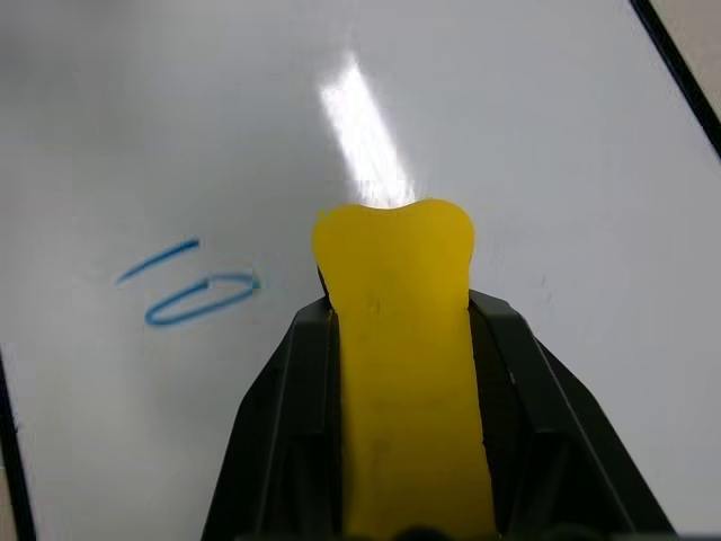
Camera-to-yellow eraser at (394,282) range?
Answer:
87 millimetres
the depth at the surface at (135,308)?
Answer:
121 millimetres
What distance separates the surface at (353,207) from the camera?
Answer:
94 millimetres
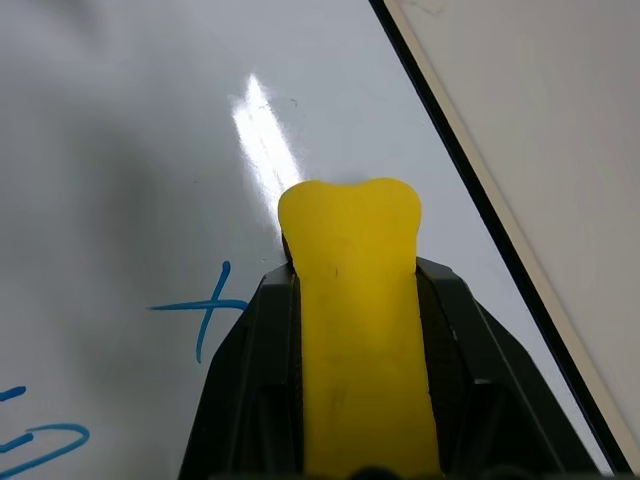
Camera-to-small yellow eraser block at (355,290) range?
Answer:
86 millimetres
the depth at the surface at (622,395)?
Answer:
113 millimetres
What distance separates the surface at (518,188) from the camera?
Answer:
129 millimetres
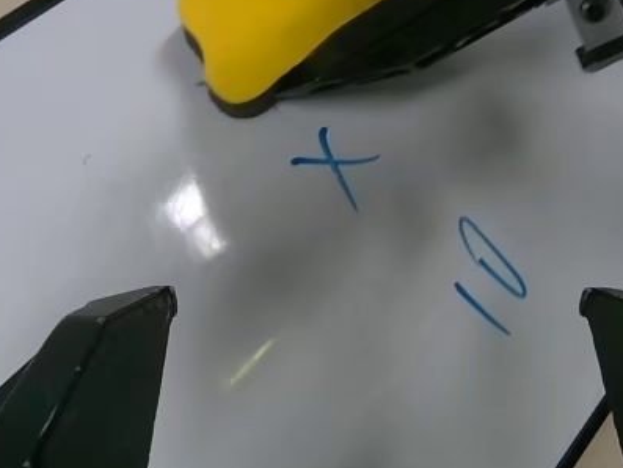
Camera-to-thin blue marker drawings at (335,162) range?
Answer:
186 millimetres
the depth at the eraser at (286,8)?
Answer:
167 millimetres
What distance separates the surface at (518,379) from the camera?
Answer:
183 millimetres
